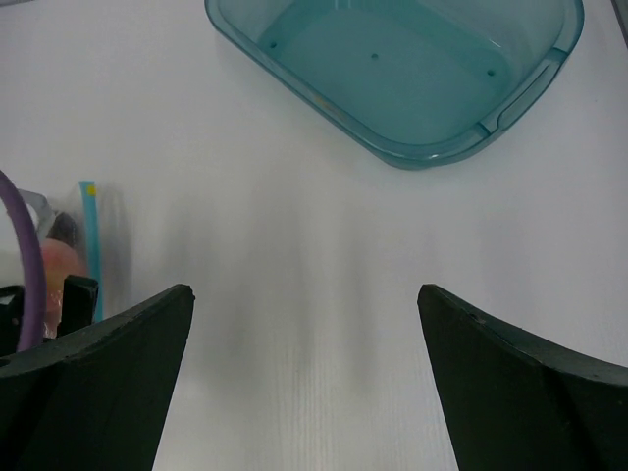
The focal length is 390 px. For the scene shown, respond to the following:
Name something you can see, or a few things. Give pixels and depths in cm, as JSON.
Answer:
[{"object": "tub", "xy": [432, 157], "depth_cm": 32.3}]

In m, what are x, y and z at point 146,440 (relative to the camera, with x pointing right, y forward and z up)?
(-0.047, 0.108, -0.057)

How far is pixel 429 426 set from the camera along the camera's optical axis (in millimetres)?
334

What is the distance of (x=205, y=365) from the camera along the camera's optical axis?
15.11 inches

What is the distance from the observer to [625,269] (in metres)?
0.345

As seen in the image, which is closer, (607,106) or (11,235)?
(11,235)

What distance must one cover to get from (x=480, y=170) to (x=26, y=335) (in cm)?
39.3

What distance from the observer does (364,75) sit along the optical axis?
0.453m

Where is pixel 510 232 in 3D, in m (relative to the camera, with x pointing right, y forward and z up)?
(0.191, 0.371, 0.007)

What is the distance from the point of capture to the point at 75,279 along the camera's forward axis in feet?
0.904

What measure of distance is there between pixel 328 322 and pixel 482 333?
28.7 cm

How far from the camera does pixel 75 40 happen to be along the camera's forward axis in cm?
56.0

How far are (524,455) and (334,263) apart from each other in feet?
1.036

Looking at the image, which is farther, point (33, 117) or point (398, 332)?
point (33, 117)

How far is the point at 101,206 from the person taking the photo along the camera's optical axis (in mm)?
463

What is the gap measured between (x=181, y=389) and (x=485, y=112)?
429 mm

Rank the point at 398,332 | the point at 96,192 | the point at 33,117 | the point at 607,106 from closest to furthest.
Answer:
the point at 398,332 < the point at 607,106 < the point at 96,192 < the point at 33,117

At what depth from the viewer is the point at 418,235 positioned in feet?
1.264
